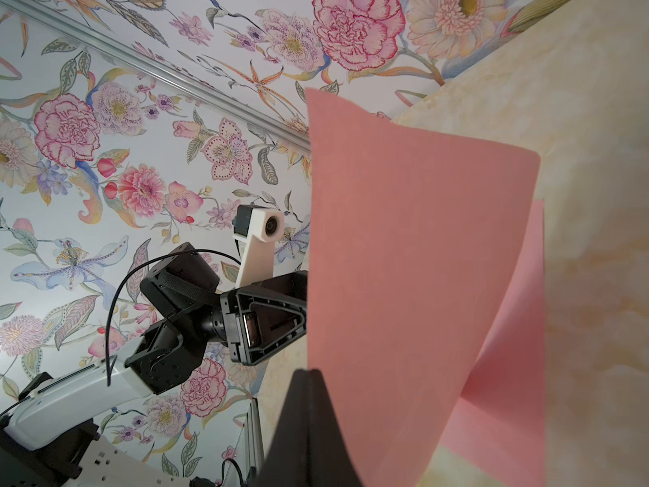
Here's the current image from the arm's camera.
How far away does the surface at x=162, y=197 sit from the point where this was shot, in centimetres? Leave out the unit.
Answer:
71.0
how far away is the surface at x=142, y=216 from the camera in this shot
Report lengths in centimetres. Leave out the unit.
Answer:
69.8
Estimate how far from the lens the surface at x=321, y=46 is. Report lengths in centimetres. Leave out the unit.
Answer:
42.6
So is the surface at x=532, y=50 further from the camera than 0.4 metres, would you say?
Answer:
No.
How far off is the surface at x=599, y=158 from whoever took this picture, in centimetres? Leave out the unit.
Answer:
19.6
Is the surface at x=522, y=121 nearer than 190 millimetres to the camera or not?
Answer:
No.
